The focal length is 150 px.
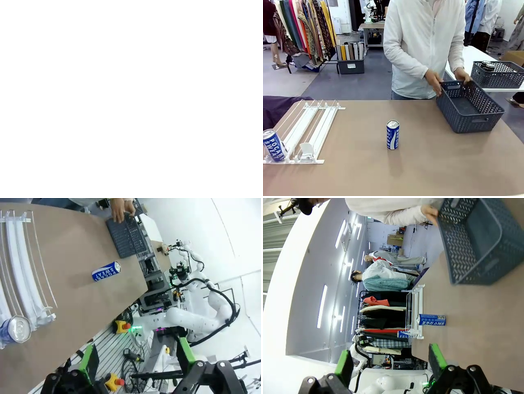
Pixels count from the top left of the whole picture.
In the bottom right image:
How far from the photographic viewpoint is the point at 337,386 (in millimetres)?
78

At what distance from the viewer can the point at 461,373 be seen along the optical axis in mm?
91

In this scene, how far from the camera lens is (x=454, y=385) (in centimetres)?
8.6

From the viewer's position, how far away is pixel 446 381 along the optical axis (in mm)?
84

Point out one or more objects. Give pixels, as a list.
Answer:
- lone can (431, 319)
- dispenser (413, 308)

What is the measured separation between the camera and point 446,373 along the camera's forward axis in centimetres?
9.0

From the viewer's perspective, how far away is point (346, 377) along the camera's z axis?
0.107 meters
